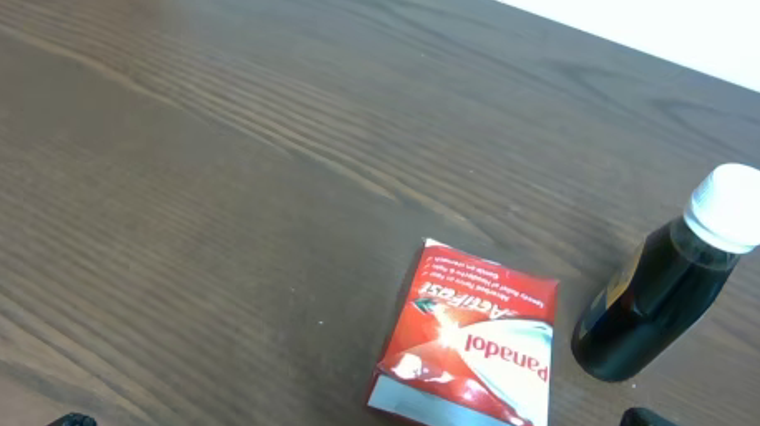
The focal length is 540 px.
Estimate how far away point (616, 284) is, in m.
0.247
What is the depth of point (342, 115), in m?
0.383
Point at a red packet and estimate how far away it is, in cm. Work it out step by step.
Position in the image: (465, 365)
Edges: (395, 324), (549, 376)
Apparent span = √((549 − 395)² + (376 − 324)²) = 163 px
Real span ≈ 6.8 cm
Distance from the camera = focal length × real span ÷ apparent span = 540 × 6.8 ÷ 163 = 22.5 cm
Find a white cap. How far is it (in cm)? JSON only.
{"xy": [742, 206], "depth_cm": 19.6}
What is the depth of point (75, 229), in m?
0.280
